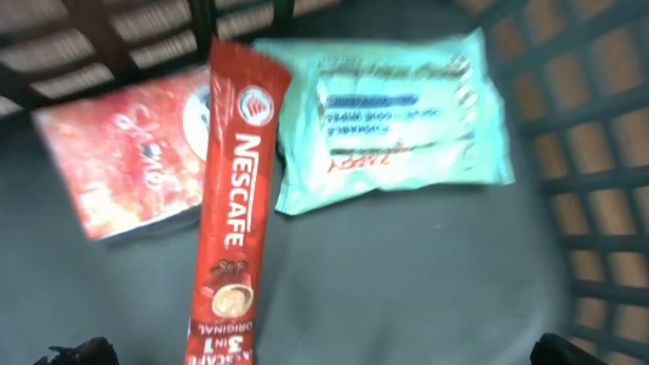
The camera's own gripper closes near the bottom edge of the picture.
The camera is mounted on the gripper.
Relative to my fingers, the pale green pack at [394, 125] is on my right.
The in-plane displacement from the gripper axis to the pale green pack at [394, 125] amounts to 2.9cm right and 3.0cm up.
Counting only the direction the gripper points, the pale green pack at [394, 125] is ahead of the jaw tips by 11.6cm.
